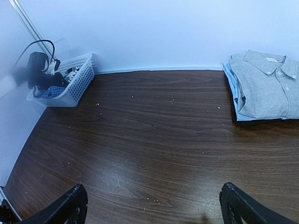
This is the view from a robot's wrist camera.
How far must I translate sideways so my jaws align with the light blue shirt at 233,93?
Just about 8.3 inches to the right.
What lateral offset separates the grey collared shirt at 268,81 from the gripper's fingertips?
Close to 10.9 inches to the right.
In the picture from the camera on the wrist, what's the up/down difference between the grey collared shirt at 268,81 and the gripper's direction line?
1.2 inches up in the wrist view.
